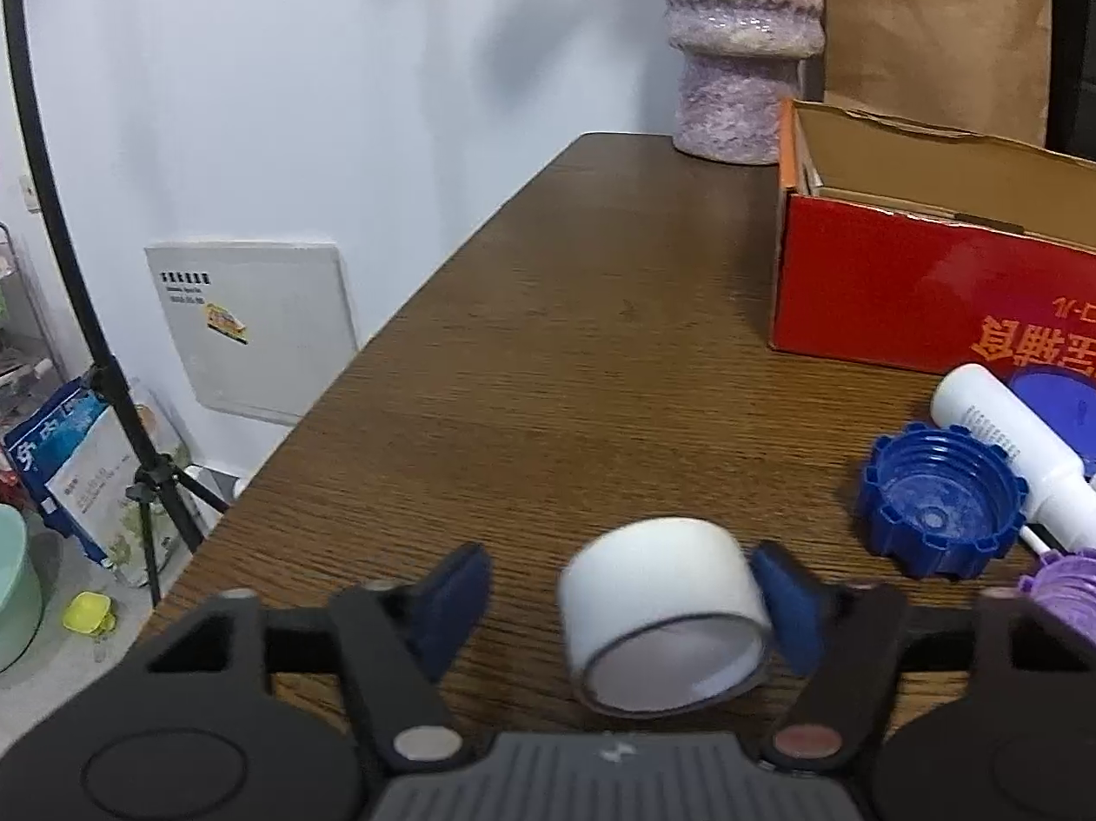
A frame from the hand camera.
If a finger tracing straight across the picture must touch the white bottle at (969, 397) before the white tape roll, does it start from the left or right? Right.
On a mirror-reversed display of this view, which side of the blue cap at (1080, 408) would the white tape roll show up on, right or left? Right.
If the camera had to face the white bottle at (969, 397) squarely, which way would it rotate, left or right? Right.
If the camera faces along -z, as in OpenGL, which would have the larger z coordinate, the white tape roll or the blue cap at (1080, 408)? The white tape roll.
